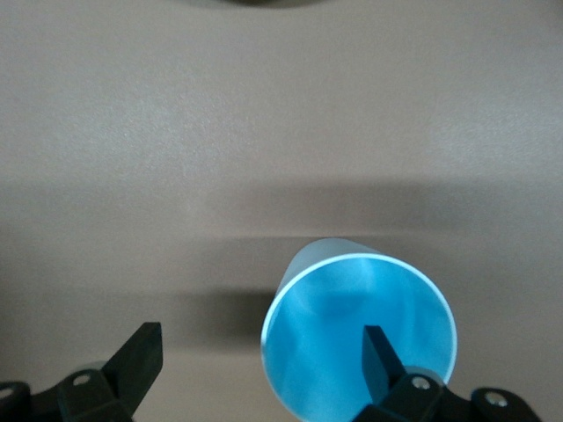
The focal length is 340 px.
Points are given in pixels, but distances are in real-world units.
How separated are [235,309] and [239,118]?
4.71 inches

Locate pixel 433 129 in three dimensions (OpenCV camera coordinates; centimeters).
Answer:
(9.0, -5.1, 20.4)

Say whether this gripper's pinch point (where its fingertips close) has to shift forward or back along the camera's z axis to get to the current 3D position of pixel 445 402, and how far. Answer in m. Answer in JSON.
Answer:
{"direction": "back", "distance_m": 0.063}

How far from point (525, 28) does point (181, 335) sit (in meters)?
0.280

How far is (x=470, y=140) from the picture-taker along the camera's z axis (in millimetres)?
205

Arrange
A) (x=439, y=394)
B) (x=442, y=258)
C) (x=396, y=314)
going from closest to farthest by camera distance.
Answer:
(x=439, y=394) < (x=396, y=314) < (x=442, y=258)

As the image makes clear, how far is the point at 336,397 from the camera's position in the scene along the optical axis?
15.6 centimetres

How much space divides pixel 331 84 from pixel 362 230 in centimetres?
9.0

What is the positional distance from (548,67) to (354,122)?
0.389 feet

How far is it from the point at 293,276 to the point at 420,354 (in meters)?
0.070

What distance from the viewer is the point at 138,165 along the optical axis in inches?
8.12

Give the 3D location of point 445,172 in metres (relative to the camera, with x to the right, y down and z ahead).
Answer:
(0.099, -0.026, 0.207)

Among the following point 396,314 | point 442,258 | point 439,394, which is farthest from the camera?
point 442,258

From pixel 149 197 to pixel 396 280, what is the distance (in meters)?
0.155

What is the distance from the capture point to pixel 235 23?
19.6 cm

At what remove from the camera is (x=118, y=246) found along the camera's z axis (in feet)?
0.698

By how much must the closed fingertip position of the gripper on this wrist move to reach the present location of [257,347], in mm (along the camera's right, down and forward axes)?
(-7, 25, 58)

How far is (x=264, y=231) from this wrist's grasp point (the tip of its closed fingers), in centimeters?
7.0

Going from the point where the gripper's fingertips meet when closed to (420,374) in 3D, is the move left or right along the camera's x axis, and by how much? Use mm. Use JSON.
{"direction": "right", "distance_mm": 54}

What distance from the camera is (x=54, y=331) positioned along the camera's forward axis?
0.721ft

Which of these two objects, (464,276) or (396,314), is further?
(464,276)

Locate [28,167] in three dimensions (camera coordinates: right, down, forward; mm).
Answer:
(-156, -29, 206)

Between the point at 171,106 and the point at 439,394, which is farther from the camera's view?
the point at 171,106

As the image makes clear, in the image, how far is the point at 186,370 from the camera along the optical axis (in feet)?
0.734

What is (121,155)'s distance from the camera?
0.205 meters

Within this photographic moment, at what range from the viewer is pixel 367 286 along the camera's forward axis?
0.702 feet
